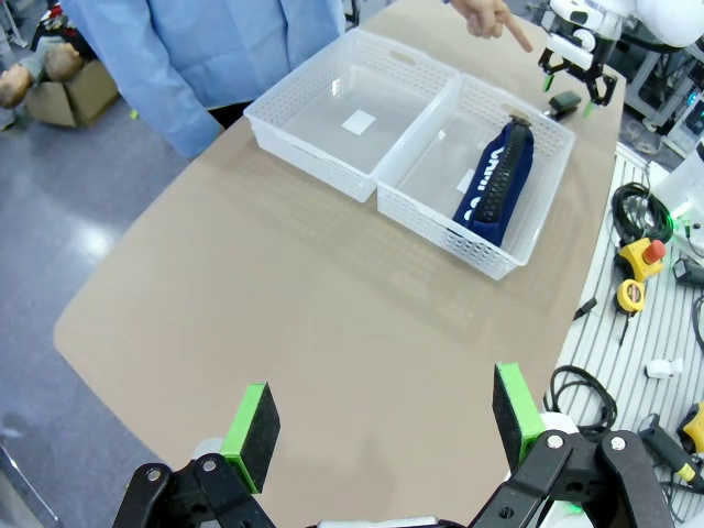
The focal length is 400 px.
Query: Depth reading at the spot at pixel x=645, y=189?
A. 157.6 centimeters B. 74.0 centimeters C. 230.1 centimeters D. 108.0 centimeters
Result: B. 74.0 centimeters
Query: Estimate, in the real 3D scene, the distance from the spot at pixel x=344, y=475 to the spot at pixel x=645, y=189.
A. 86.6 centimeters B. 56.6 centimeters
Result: A. 86.6 centimeters
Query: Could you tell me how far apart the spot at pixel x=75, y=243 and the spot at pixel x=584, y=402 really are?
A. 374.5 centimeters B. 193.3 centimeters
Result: B. 193.3 centimeters
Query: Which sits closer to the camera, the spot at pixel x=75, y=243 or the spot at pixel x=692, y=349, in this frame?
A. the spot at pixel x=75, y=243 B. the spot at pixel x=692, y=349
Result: B. the spot at pixel x=692, y=349
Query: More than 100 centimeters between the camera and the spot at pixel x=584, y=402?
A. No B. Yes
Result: A. No
